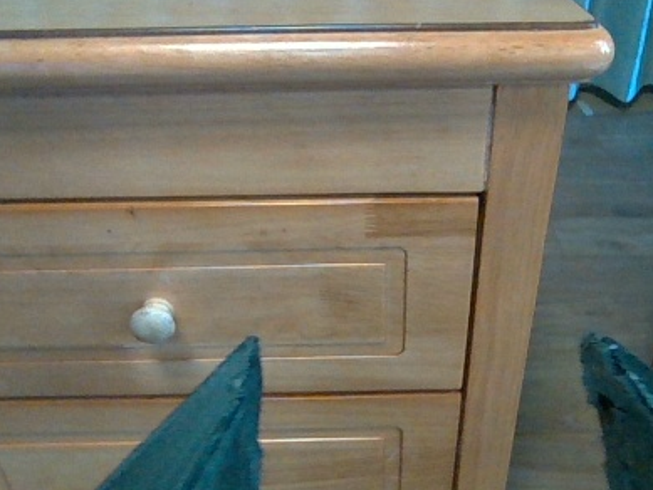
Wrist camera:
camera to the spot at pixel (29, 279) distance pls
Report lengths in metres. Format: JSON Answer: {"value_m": 0.394}
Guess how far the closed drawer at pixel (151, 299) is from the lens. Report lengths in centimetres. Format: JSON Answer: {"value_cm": 40.0}
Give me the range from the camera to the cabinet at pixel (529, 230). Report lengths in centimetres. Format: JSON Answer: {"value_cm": 36.6}
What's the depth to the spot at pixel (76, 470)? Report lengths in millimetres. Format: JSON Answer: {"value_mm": 497}
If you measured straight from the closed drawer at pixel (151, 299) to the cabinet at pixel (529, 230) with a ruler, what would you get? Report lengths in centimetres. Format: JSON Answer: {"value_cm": 22.1}
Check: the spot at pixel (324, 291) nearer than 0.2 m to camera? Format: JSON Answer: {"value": false}
